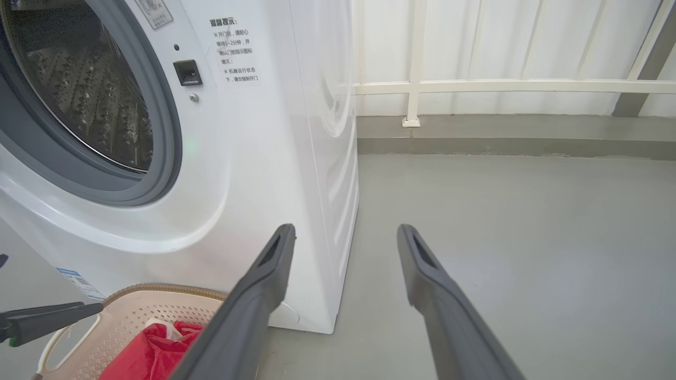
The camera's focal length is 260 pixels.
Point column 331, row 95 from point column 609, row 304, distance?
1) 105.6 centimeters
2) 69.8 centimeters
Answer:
2) 69.8 centimeters
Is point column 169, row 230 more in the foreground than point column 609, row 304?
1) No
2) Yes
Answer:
2) Yes
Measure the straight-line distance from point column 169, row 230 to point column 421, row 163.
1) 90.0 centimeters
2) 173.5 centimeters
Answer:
1) 90.0 centimeters
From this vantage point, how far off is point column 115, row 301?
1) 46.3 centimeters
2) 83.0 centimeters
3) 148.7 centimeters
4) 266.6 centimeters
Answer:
1) 46.3 centimeters
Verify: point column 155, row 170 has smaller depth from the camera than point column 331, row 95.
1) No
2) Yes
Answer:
2) Yes
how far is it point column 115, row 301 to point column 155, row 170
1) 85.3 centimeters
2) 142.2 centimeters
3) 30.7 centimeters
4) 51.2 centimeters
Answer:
3) 30.7 centimeters
